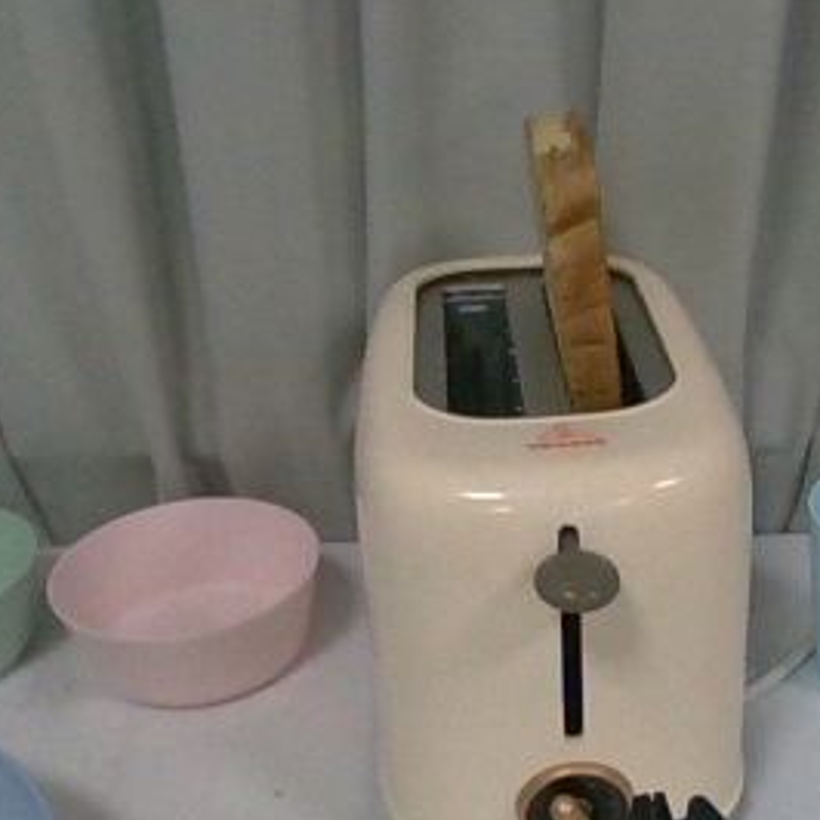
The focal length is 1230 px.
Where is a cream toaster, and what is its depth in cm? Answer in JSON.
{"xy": [559, 553], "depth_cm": 35.2}
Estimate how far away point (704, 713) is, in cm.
40.3
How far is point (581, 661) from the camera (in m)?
0.374
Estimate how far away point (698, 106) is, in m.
0.483
